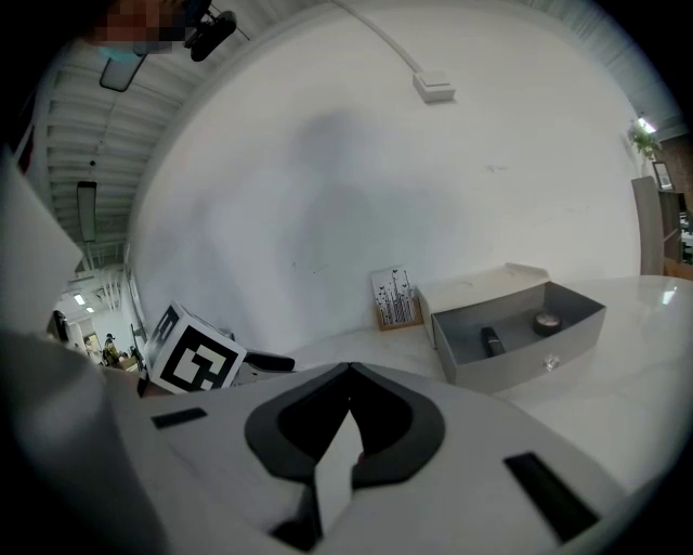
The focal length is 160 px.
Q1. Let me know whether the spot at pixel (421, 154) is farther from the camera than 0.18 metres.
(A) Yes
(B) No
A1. A

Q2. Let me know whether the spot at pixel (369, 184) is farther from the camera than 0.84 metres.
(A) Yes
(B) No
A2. B

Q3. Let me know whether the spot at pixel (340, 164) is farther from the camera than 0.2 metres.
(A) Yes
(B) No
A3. A

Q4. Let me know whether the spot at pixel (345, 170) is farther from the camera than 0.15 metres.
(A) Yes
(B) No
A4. A

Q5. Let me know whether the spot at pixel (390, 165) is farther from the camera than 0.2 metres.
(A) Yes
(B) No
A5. A

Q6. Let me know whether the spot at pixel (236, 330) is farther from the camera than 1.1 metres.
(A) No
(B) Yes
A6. A

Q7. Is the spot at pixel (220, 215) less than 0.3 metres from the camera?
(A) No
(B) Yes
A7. A

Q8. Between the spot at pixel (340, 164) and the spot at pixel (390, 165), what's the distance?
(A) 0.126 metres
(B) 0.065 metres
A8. A

